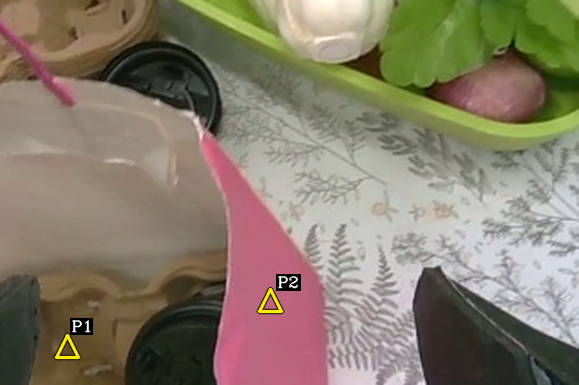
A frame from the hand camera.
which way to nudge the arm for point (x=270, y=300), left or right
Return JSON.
{"value": "right"}
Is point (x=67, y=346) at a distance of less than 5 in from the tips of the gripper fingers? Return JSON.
{"value": false}
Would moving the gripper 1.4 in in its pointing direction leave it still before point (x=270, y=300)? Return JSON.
{"value": true}
